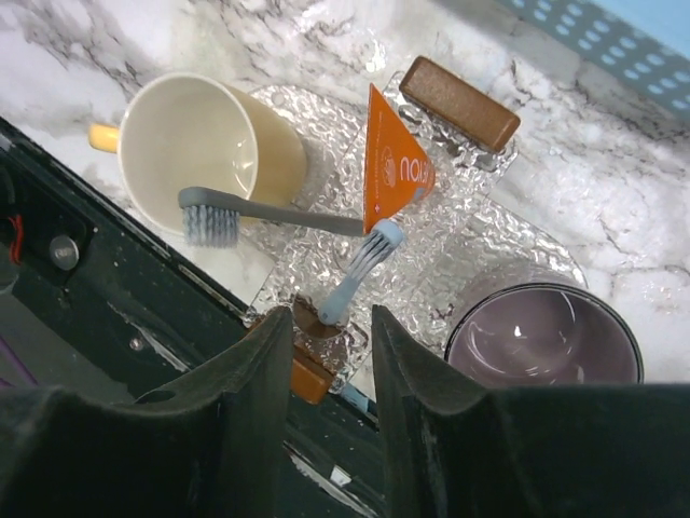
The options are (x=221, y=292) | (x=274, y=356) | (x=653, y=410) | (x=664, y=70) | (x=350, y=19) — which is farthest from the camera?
(x=221, y=292)

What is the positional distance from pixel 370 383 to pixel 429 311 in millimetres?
73

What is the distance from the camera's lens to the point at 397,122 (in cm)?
15.0

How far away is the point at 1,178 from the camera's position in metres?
0.353

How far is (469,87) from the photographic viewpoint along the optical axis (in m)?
0.199

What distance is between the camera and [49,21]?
33.8 centimetres

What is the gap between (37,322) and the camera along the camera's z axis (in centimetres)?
39.0

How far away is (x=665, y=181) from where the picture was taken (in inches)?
9.87

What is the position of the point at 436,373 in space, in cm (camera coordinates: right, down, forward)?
(1.8, 2.3, 8.5)

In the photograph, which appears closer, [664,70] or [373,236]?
[373,236]

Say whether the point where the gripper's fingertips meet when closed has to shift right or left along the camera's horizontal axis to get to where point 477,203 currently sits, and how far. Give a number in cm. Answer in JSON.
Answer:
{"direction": "right", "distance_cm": 7.2}

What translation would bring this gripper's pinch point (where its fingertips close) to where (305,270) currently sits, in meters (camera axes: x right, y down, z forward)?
(-0.019, -0.015, 0.102)

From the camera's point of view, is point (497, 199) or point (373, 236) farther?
point (497, 199)

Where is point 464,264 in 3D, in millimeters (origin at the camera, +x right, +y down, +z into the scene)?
(79, 2, 288)

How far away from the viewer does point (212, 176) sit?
287mm

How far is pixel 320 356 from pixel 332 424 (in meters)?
0.113

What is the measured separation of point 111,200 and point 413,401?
36.1 centimetres

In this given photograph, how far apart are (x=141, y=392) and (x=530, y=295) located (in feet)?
1.088

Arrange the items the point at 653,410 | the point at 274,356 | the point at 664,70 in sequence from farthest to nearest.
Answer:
the point at 664,70
the point at 274,356
the point at 653,410

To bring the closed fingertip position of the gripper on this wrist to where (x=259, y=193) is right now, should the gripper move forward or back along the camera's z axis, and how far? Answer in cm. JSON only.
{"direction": "forward", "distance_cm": 6.5}

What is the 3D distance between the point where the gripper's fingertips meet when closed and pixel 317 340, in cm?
10.4

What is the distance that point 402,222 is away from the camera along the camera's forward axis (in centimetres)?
22.8

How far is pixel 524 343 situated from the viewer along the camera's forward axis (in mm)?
277

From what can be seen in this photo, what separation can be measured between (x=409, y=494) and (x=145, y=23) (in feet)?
1.214

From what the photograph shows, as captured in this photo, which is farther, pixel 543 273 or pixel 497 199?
pixel 497 199

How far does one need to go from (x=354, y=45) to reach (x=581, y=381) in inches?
9.96

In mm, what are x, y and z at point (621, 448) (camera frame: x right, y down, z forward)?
(20, 14, 30)
